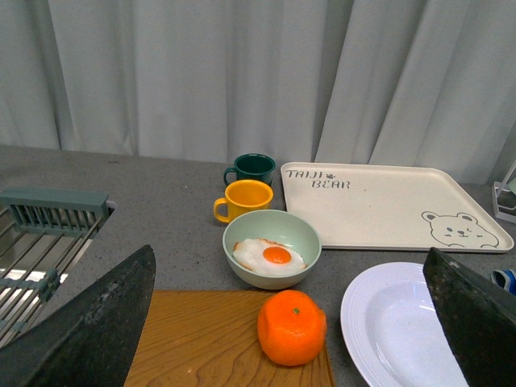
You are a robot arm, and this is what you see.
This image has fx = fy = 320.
### Tell me how to nudge the arm so it's aiming right at the orange.
right 24 mm, then down 199 mm

### depth of the orange
~321 mm

